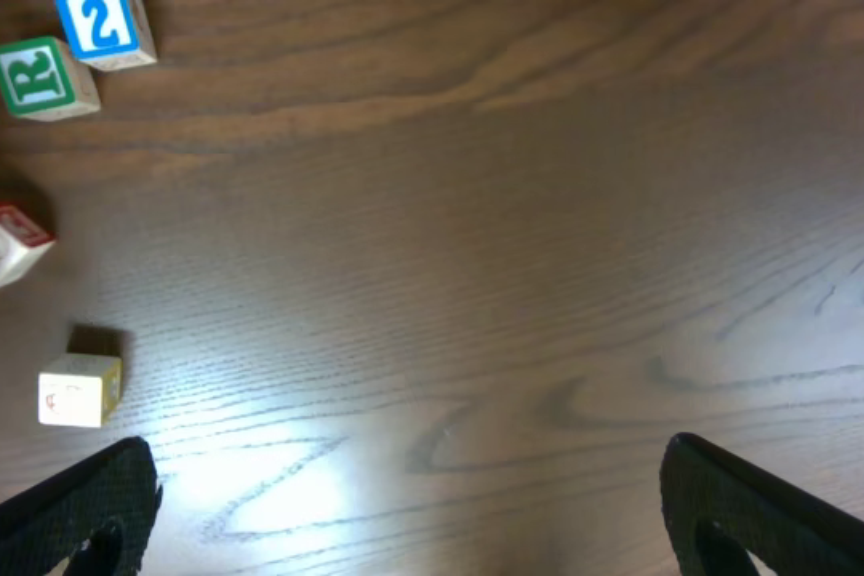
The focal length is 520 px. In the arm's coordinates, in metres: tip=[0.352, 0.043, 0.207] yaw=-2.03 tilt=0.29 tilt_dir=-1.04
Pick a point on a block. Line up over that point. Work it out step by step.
Block: at (47, 87)
Where the gripper would land: (341, 277)
Gap right in the picture ≈ -0.135 m
Gap up in the picture ≈ 0.097 m
Picture right, in the arm's axes = (cos(yaw), sin(yaw)) = (cos(-2.03), sin(-2.03)) = (-0.443, -0.896)
Picture up, in the arm's axes = (-sin(yaw), cos(yaw)) = (0.896, -0.443)
Move = gap right * picture right + gap up * picture up = -0.135 * (-0.443, -0.896) + 0.097 * (0.896, -0.443) = (0.147, 0.078) m
Goal = tip + move = (0.352, 0.043) + (0.147, 0.078) = (0.499, 0.121) m
Length of the move = sqrt(0.147^2 + 0.078^2) = 0.166 m
Lined up before the move (within 0.02 m)? 0.166 >= 0.02, so no
